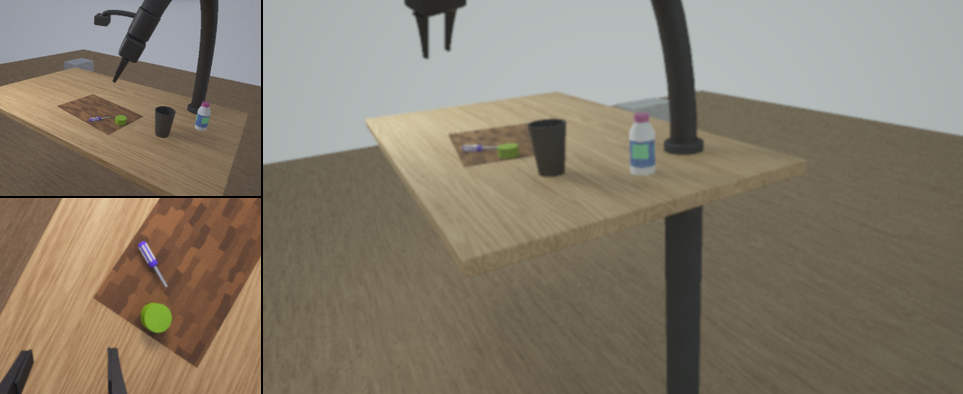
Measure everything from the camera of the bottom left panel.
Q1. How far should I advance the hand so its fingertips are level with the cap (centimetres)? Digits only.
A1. 21.2

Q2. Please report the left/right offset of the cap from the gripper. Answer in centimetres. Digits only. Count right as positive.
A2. +10.5

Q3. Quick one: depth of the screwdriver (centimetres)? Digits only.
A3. 40.0

